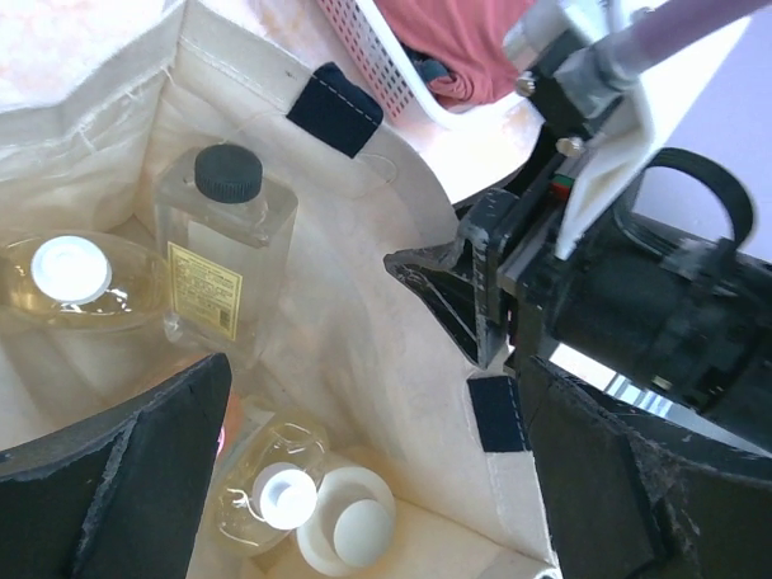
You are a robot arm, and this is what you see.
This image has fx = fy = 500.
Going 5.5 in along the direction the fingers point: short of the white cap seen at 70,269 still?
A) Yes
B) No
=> B) No
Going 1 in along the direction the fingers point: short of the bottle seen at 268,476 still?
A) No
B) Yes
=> A) No
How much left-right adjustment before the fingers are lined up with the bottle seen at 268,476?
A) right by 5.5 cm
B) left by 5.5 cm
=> B) left by 5.5 cm
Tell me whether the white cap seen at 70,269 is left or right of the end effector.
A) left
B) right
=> A) left
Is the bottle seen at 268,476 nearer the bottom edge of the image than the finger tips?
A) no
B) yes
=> B) yes
